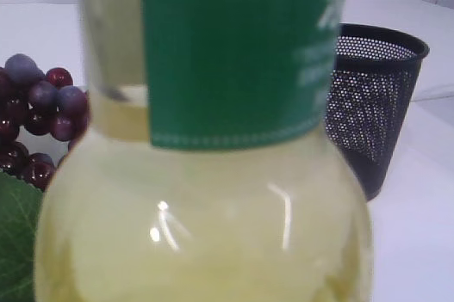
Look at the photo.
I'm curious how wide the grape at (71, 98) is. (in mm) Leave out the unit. 17
